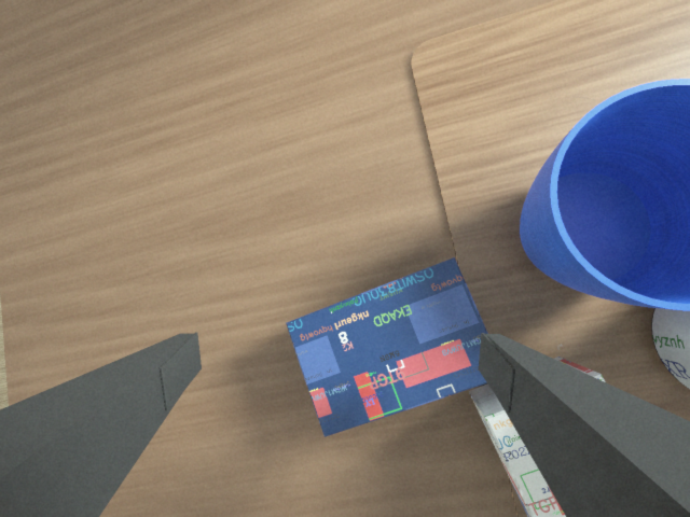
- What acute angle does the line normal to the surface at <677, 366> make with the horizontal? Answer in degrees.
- 0°.
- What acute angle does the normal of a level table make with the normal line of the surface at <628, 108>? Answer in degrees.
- 87°.
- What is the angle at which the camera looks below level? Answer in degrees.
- 78°.
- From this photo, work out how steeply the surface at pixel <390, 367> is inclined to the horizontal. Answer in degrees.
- 0°.
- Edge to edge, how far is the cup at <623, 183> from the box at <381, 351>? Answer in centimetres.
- 3 centimetres.
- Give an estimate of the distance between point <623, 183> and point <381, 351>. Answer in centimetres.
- 15 centimetres.
